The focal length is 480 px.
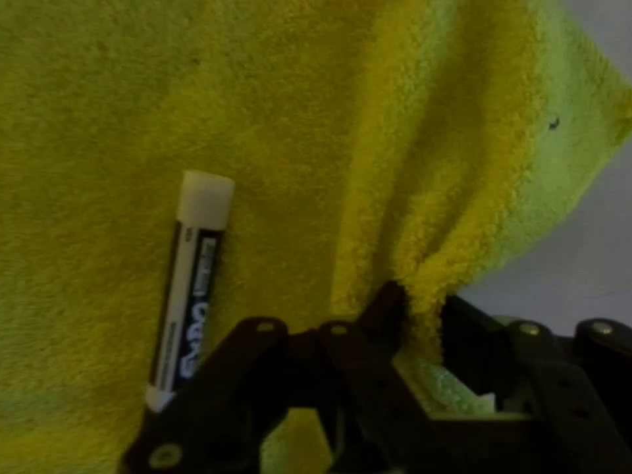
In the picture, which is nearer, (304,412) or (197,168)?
(304,412)

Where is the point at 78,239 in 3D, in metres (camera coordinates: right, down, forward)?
(-0.093, 0.001, 0.190)

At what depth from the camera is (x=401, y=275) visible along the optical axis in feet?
0.534

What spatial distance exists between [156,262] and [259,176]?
0.174ft

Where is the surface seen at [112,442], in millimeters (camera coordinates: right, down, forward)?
(-80, 81, 191)

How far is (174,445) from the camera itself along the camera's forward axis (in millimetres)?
86

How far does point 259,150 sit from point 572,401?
0.134 m

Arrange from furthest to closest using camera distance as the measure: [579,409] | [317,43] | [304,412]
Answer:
[317,43] → [304,412] → [579,409]

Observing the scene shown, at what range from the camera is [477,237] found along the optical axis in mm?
152

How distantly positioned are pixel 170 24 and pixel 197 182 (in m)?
0.060

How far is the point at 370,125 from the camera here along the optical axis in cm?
17.2

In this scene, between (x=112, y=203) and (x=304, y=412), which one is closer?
(x=304, y=412)

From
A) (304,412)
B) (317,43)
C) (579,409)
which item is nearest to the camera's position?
(579,409)

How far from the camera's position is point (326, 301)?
184 mm

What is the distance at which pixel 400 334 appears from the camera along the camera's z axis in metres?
0.125

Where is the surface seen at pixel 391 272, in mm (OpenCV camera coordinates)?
(26, 12, 168)

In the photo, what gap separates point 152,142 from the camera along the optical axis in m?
0.186

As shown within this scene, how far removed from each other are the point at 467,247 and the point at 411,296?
0.078 feet

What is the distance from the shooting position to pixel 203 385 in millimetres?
103

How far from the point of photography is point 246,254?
0.616 feet

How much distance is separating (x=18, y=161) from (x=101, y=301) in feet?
0.203

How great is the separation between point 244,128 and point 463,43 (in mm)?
83
